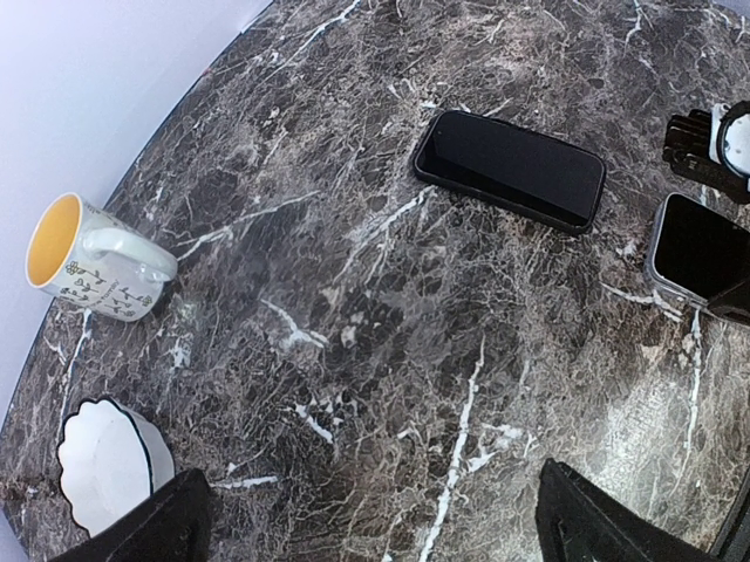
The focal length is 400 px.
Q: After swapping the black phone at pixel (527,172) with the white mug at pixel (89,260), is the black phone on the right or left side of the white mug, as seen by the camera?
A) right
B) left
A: B)
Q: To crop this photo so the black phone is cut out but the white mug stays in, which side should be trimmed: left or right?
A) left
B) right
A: B)
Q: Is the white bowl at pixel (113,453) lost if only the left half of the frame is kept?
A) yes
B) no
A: B)
